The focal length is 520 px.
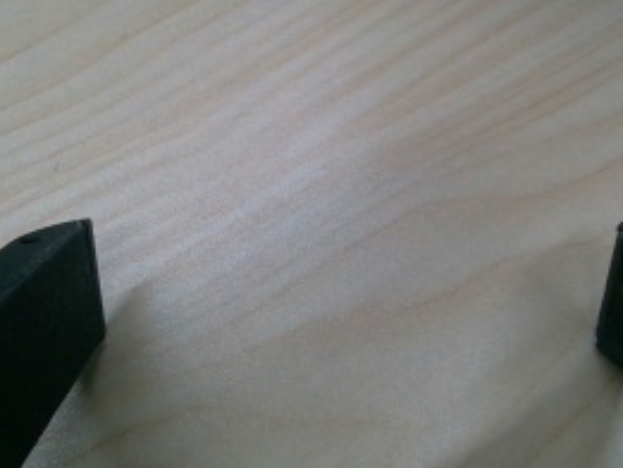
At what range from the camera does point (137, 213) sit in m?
0.109

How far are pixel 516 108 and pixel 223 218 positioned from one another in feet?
0.229

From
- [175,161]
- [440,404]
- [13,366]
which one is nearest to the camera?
[13,366]

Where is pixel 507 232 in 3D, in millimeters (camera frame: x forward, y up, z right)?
(104, 0, 39)

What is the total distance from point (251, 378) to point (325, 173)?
0.145 feet

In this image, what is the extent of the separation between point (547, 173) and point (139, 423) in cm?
9.4

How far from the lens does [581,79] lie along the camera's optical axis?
0.120 meters

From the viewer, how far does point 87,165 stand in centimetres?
11.4

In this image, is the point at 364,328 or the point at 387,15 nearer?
the point at 364,328

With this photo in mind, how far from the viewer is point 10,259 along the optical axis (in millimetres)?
70

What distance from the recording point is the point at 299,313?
99 millimetres

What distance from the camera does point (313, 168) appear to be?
0.362ft

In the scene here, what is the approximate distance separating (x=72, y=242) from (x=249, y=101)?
58 millimetres

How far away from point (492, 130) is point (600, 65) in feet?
0.112

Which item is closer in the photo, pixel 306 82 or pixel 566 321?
pixel 566 321

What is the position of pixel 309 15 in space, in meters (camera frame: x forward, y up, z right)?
(0.130, 0.056, -0.001)

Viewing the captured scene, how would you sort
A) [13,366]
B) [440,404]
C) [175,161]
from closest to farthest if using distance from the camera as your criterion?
[13,366] < [440,404] < [175,161]

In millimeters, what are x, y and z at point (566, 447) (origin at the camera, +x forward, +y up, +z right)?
(88, -36, 43)

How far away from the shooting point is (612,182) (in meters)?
0.108

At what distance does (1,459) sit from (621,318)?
0.092 metres

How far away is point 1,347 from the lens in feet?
0.201

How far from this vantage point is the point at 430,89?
11.8 centimetres

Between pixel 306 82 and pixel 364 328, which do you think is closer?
pixel 364 328
